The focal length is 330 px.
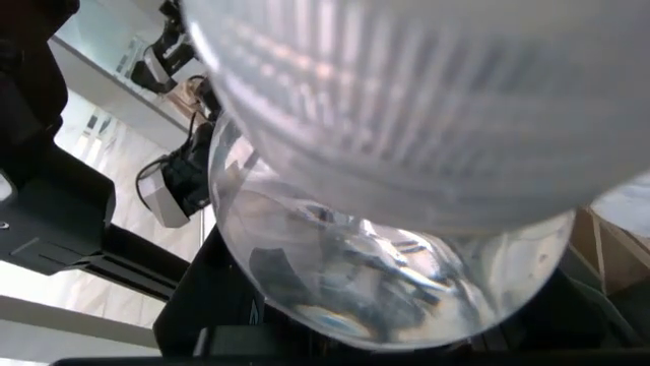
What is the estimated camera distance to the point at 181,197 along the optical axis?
28.00 inches

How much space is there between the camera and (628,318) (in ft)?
2.996

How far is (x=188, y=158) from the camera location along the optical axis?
0.651 metres

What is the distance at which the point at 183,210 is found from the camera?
72.9cm
